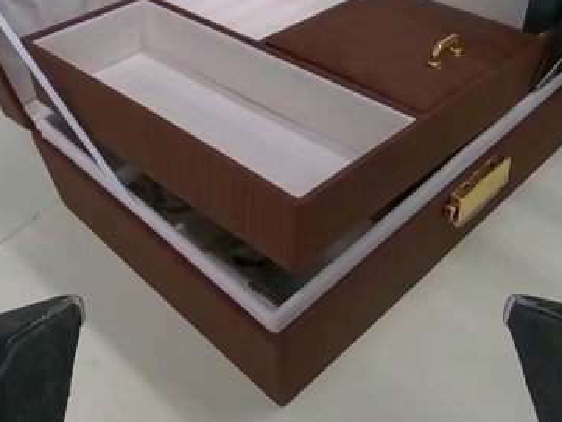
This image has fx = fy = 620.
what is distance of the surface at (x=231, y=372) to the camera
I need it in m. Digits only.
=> 0.256
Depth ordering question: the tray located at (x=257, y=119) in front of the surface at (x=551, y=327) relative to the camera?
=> no
